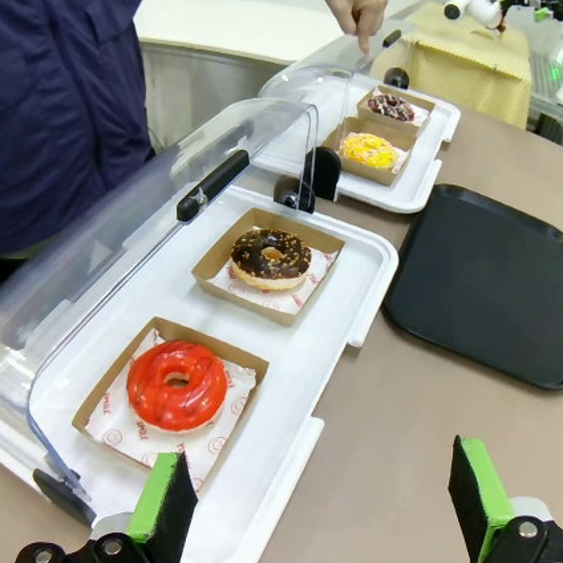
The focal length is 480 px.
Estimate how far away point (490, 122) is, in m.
0.956
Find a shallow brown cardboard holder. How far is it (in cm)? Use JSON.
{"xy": [252, 218], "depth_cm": 60.0}
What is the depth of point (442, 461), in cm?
42.8
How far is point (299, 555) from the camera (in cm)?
36.1
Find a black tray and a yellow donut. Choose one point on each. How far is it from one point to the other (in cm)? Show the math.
Black tray: at (486, 283), depth ~ 60.3 cm
Yellow donut: at (368, 150), depth ~ 73.3 cm
Difference across the image ~ 25.7 cm
Depth difference = 73.3 - 60.3 = 13.0 cm
Straight-line distance = sqrt(difference across the image**2 + depth difference**2) = sqrt(25.7**2 + 13.0**2) = 28.8 cm
